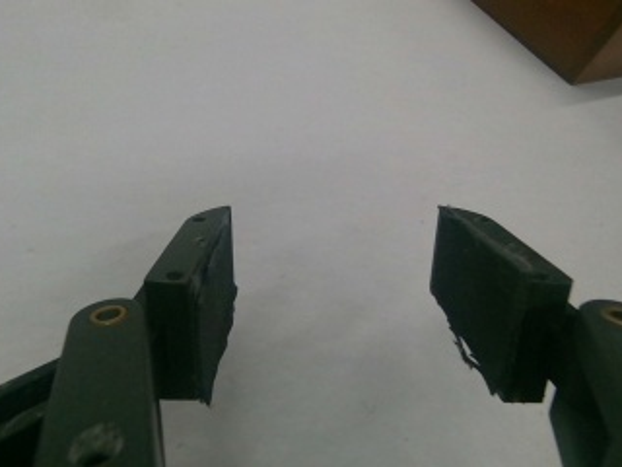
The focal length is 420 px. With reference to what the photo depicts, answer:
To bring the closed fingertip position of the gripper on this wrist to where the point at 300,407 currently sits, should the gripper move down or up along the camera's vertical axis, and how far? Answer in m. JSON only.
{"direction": "down", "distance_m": 0.045}

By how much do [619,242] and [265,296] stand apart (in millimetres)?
140

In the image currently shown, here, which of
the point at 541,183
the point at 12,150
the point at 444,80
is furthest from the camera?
the point at 444,80

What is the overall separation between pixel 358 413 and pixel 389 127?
4.72 inches

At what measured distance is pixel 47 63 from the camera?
0.177m

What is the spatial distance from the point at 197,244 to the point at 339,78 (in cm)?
14.5

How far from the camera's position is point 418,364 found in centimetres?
12.6

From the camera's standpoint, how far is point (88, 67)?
17.9cm

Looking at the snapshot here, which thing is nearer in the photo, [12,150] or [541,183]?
[12,150]

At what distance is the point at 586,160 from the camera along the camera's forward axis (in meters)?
0.194

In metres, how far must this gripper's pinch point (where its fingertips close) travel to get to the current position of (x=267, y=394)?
0.045

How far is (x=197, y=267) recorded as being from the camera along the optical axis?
0.072m

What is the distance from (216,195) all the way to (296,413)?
3.06 inches

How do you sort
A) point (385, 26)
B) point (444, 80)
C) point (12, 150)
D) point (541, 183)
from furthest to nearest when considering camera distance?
1. point (385, 26)
2. point (444, 80)
3. point (541, 183)
4. point (12, 150)

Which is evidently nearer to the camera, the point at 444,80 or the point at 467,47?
the point at 444,80

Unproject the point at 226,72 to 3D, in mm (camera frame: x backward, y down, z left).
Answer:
(-189, -73, 39)

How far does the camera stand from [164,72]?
184 mm

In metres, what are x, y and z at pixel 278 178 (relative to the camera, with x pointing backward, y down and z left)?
(-0.159, -0.021, 0.012)

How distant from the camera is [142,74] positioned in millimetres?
180

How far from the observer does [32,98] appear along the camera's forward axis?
16.3 centimetres

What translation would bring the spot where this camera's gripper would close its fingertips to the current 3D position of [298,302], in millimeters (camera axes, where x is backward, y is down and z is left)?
(-19, 19, 9)

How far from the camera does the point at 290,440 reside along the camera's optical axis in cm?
10.8

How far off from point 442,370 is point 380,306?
0.026 metres

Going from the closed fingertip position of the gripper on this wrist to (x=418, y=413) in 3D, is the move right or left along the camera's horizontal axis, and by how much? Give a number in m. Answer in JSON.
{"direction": "right", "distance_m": 0.025}

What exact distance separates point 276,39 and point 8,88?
121 mm

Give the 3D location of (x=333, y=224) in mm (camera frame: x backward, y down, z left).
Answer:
(-150, -3, -8)

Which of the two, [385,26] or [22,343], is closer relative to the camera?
[22,343]
